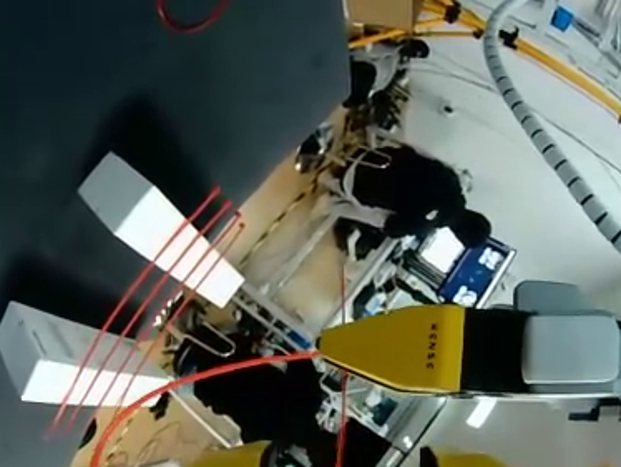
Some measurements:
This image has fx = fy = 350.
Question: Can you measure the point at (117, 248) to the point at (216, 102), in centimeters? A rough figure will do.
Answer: 24 centimeters.

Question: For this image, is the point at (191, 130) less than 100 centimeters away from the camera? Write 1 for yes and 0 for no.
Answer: 1

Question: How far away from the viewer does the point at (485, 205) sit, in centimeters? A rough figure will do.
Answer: 328 centimeters.

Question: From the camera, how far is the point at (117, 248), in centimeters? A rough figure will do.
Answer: 44 centimeters.

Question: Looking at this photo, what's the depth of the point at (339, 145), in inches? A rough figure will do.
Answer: 97 inches.

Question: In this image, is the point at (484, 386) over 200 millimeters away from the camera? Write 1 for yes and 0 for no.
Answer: 0

